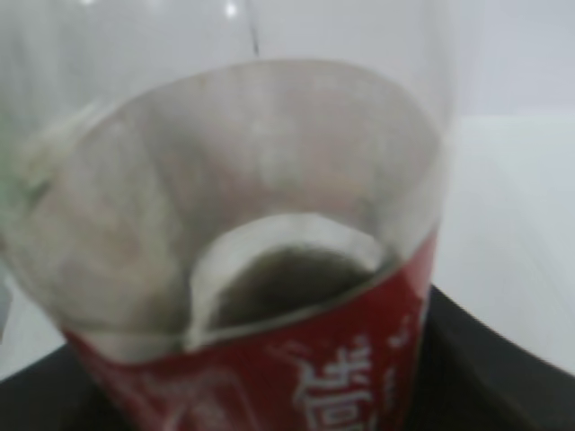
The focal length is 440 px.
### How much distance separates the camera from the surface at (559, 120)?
Roughly 405 mm.

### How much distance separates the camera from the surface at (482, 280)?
Roughly 269 mm.

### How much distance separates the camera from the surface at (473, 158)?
Roughly 373 mm.

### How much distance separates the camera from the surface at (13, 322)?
Roughly 277 mm.

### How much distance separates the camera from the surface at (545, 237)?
Roughly 293 mm.

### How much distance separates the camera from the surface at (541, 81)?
Roughly 391 mm.

